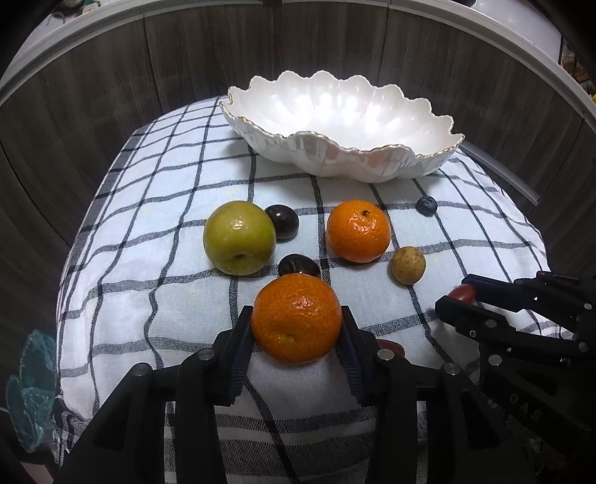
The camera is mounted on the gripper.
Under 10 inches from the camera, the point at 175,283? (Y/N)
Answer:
Y
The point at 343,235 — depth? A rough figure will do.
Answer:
about 6 inches
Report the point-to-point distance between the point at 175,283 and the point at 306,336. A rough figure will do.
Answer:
about 4 inches
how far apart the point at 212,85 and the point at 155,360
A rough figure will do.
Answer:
about 27 inches
